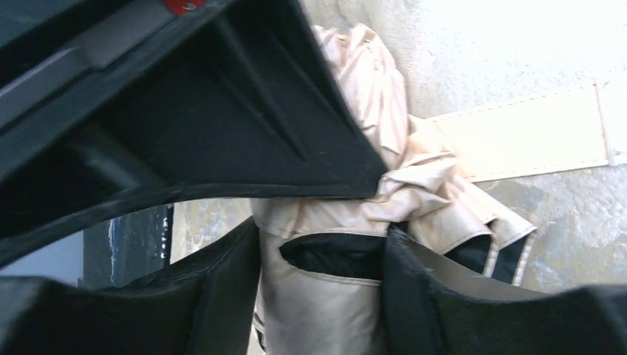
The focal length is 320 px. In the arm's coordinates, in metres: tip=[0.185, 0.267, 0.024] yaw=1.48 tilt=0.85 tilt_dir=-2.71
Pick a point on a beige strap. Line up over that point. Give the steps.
Beige strap: at (556, 131)
Where the gripper would land: (315, 238)
Gap right in the picture ≈ 0.091 m
Gap up in the picture ≈ 0.048 m
Picture right, in the arm's axes = (cos(yaw), sin(yaw)) = (cos(1.48), sin(1.48)) = (0.091, 0.996)
Picture up, in the arm's axes = (-sin(yaw), cos(yaw)) = (-0.996, 0.091)
Move = gap right × picture right + gap up × picture up = 0.091 × (0.091, 0.996) + 0.048 × (-0.996, 0.091) = (-0.040, 0.095) m
New position = tip + move = (0.185, 0.267) + (-0.040, 0.095) = (0.145, 0.362) m
Distance to move = √((-0.040)² + 0.095²) = 0.103 m
Lined up before moving (within 0.02 m)? 0.103 ≥ 0.02, so no
